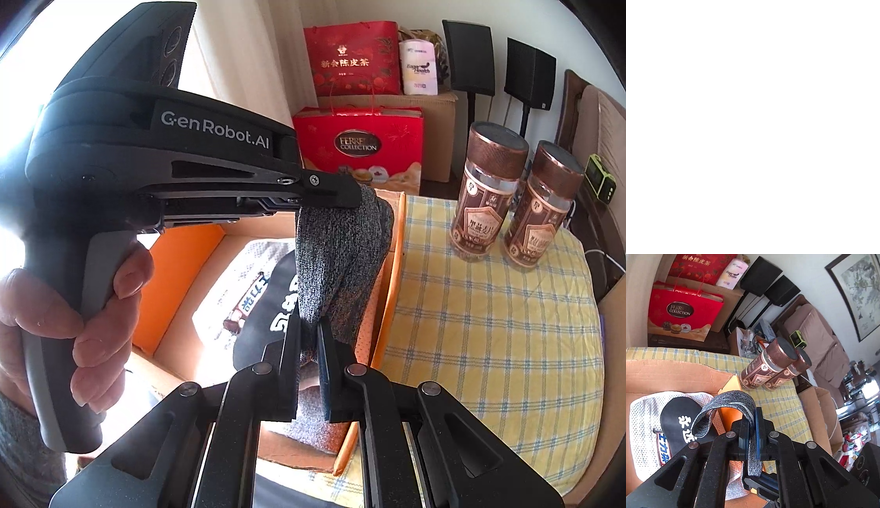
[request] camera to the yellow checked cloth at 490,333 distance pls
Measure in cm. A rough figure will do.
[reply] Around 20 cm.
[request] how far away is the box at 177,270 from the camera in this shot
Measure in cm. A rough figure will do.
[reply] Around 31 cm.
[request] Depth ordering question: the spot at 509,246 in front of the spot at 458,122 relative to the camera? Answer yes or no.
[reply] Yes.
